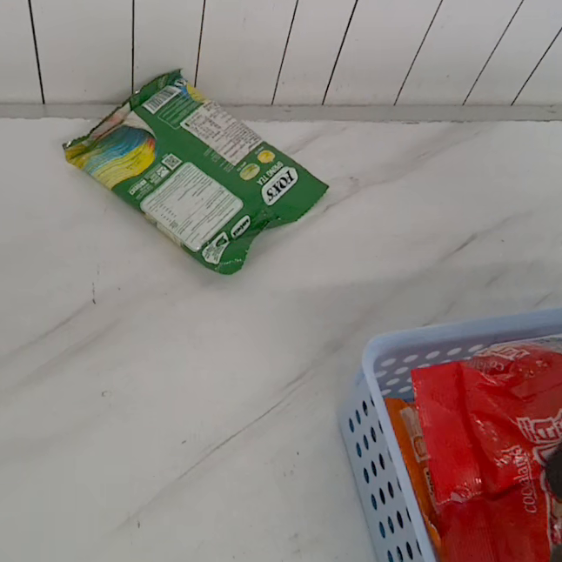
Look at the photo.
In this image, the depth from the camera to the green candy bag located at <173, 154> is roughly 47 centimeters.
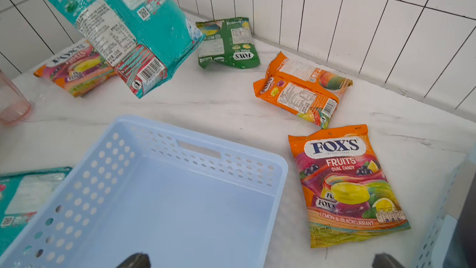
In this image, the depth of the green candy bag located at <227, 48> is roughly 52 centimeters.
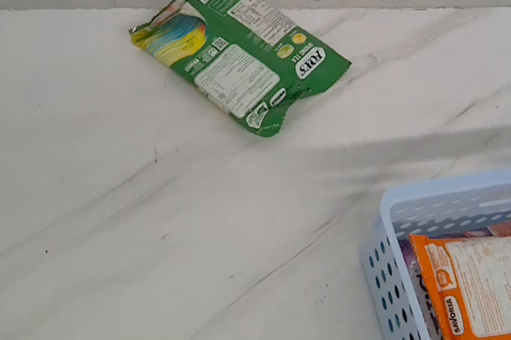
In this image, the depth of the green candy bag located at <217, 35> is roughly 47 centimeters.
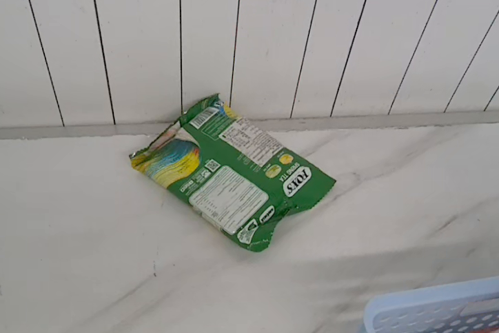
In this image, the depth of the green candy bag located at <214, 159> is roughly 48 centimeters.
